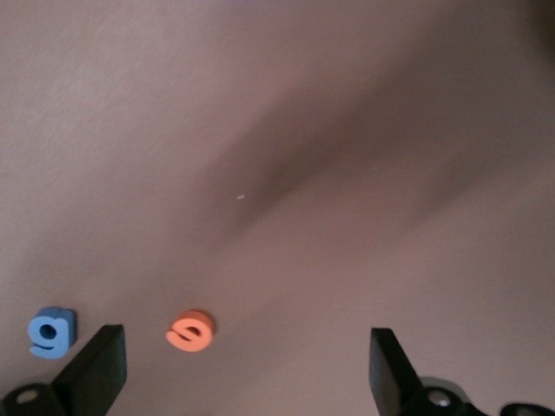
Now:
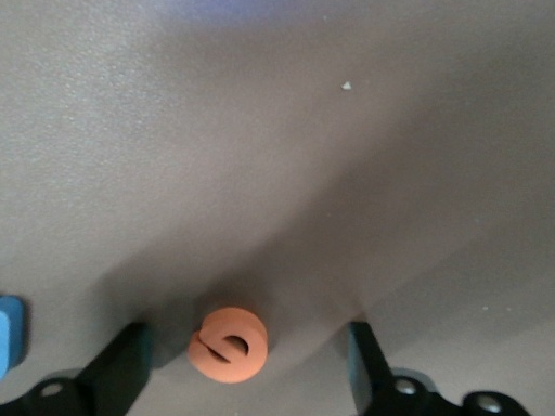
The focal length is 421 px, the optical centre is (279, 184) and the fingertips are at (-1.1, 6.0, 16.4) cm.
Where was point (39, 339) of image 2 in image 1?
[83, 332]
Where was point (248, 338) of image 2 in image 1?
[200, 328]
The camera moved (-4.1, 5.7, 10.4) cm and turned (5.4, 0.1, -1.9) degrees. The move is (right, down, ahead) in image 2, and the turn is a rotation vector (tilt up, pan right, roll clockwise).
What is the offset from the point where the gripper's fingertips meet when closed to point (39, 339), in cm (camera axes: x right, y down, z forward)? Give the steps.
Same point in image 1: (83, 332)
Lens distortion: small
With the camera's turn undone = (83, 332) rotated by (-5.4, -0.1, 1.9) degrees = (69, 371)
Parallax in y = 371 - 339 = 32 px
Pixels from centre = 371 - 184 = 187 px
Depth = (focal length * move down - pixels from centre * move ahead) / parallax = (421 * 5.7 - 187 * 10.4) / 32 = (2399.7 - 1944.8) / 32 = 454.9 / 32 = 14.2 cm
Right of the camera = (x - centre x) * depth / focal length = (39 - 279) * 14.2 / 421 = -8.1 cm
Down from the camera = (y - centre y) * depth / focal length = (339 - 184) * 14.2 / 421 = 5.2 cm
Offset = (right, down, depth) - fingertips = (-8.1, 5.2, 14.2) - (-1.1, 6.0, 16.4) = (-7.0, -0.8, -2.2) cm
Between the fingers? no
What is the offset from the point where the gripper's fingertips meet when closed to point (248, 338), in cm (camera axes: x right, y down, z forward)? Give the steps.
Same point in image 1: (200, 328)
Lens distortion: small
With the camera's turn undone = (200, 328) rotated by (-5.4, -0.1, 1.9) degrees = (191, 371)
Parallax in x = 191 - 248 = -57 px
Pixels from centre = 191 - 279 = -88 px
Depth = (focal length * move right - pixels from centre * move ahead) / parallax = (421 * (-4.1) - (-88) * 10.4) / (-57) = (-1726.1 - (-915.2)) / (-57) = -810.9 / (-57) = 14.2 cm
Right of the camera = (x - centre x) * depth / focal length = (248 - 279) * 14.2 / 421 = -1.0 cm
Down from the camera = (y - centre y) * depth / focal length = (338 - 184) * 14.2 / 421 = 5.2 cm
Offset = (right, down, depth) - fingertips = (-1.0, 5.2, 14.2) - (-1.1, 6.0, 16.4) = (0.1, -0.8, -2.2) cm
Between the fingers? yes
